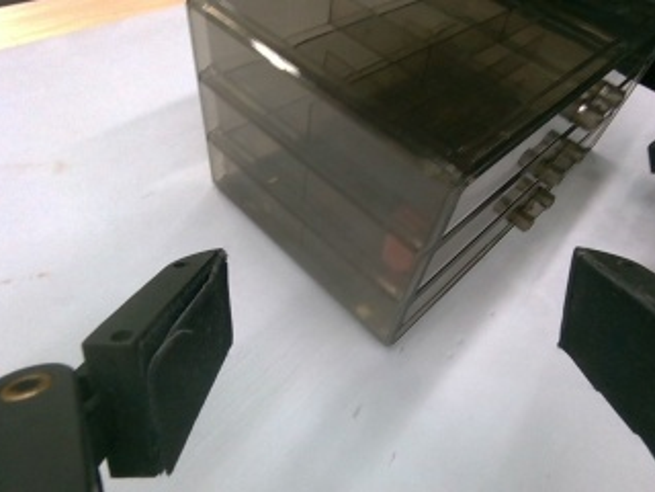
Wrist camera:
- Which of the two, the surface at (547, 390) or the surface at (181, 144), is further from the camera?
[a] the surface at (547, 390)
[b] the surface at (181, 144)
- b
- What depth would a depth sensor at the camera report for the surface at (332, 111)?
[a] 143 mm
[b] 78 mm
- a
- Between the surface at (449, 382) and the drawer box located at (381, 154), which is nearer the lens?
[a] the surface at (449, 382)
[b] the drawer box located at (381, 154)
- b
- What's the length of the vector from the surface at (547, 386) to the drawer box located at (381, 154)?
[a] 142 mm
[b] 242 mm
- a
- Guess how far the surface at (84, 222) is from the lens.
[a] 142 mm
[b] 228 mm
- b
- distance camera the surface at (547, 386)
[a] 201 mm
[b] 119 mm
- a
